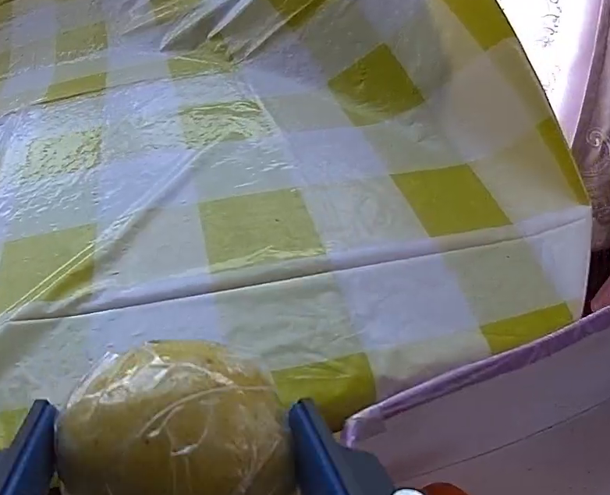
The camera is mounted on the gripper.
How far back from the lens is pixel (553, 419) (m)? 0.280
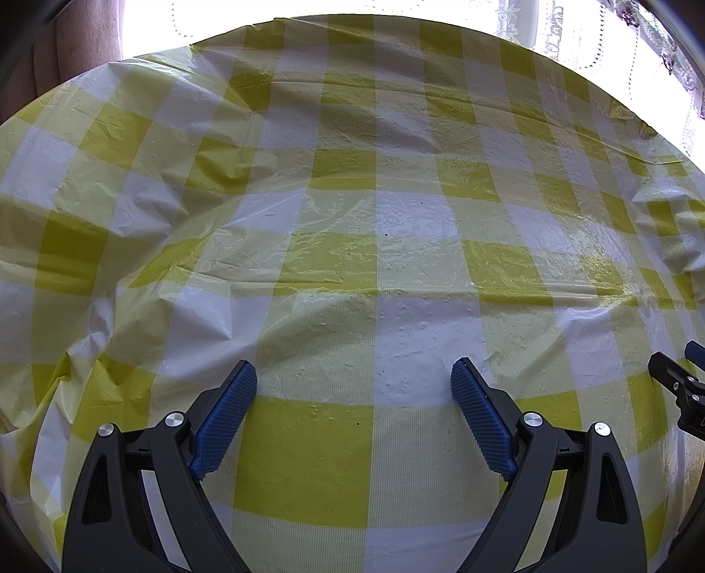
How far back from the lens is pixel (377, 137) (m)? 0.234
